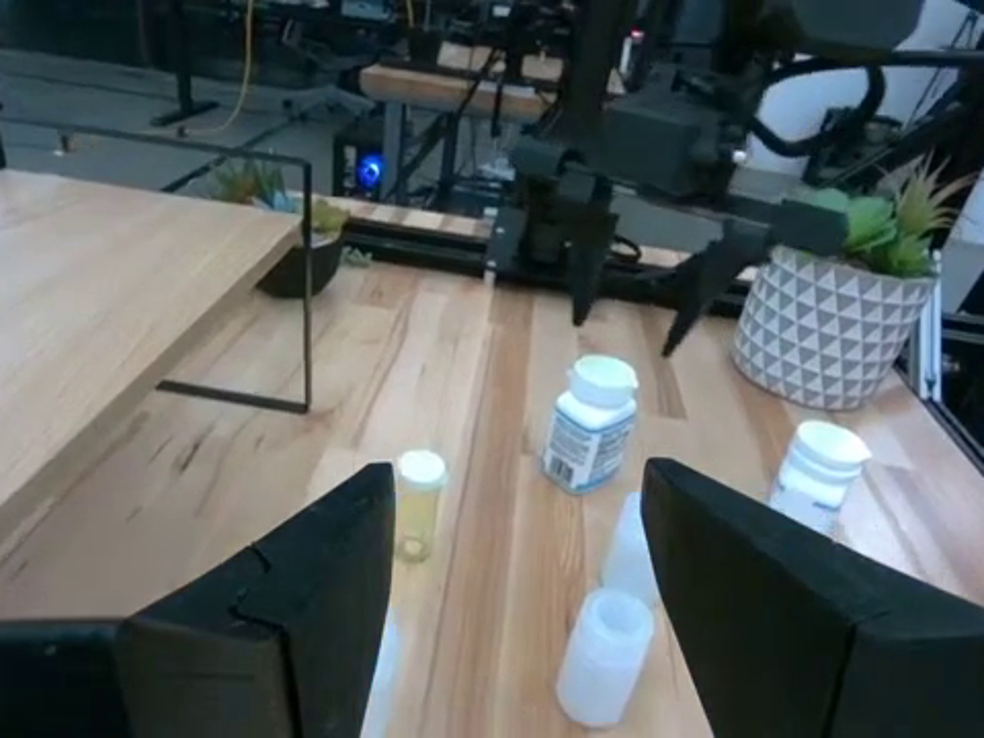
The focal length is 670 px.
Q: Working rightmost-first in the camera view, which should be grasped before the other, the white medicine bottle seen at x=595, y=413 or the small yellow bottle seen at x=421, y=468?
A: The white medicine bottle.
Q: Would the white medicine bottle seen at x=595, y=413 survive a crop that discards everything to the left of the gripper?
A: Yes.
